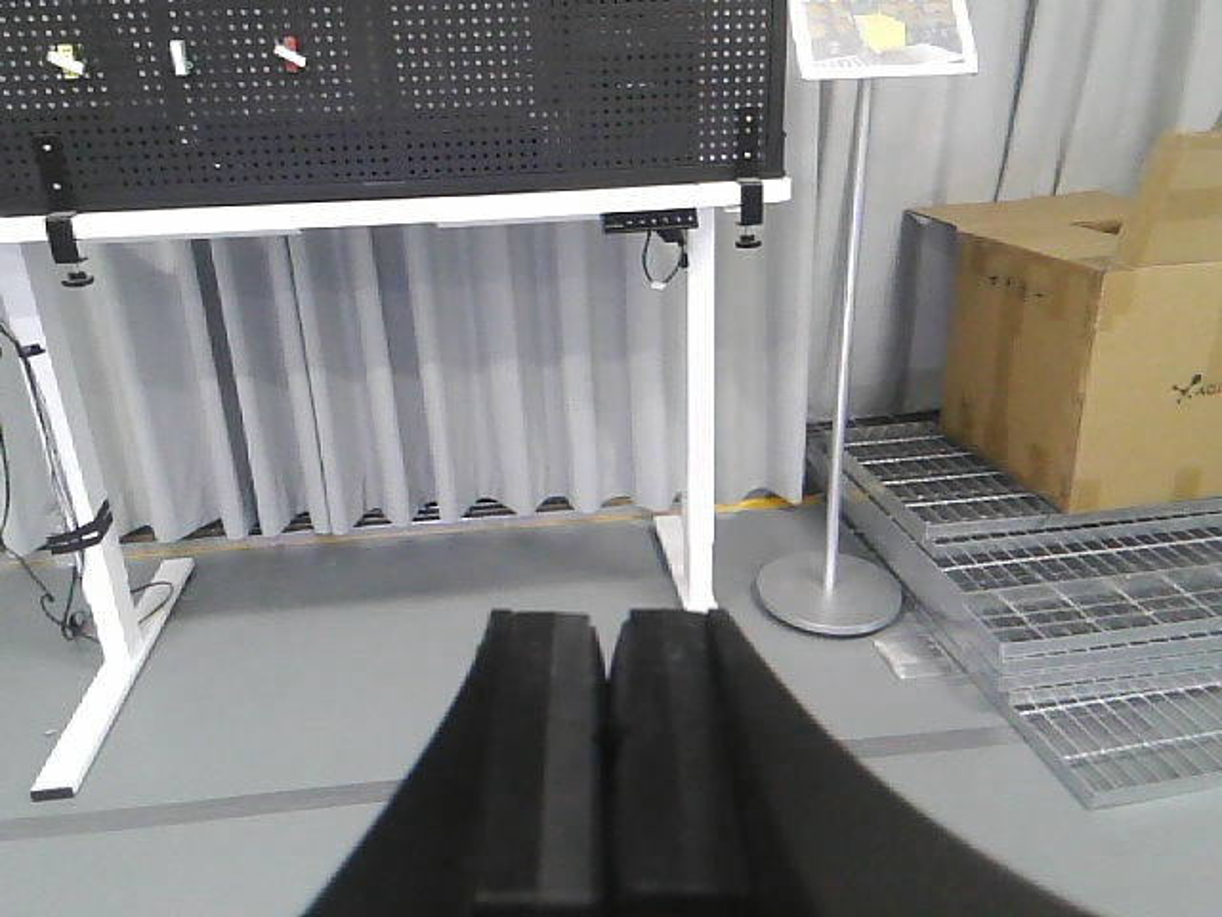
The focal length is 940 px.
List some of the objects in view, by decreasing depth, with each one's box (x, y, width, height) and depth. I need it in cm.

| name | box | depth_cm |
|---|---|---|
| gray curtain | [0, 0, 1222, 550] | 199.1 |
| metal sign stand | [756, 80, 145, 556] | 181.0 |
| white desk | [0, 181, 741, 618] | 170.3 |
| cardboard box | [918, 130, 304, 382] | 157.7 |
| metal wire rack | [844, 420, 378, 386] | 148.2 |
| black pegboard panel | [0, 0, 787, 216] | 113.7 |

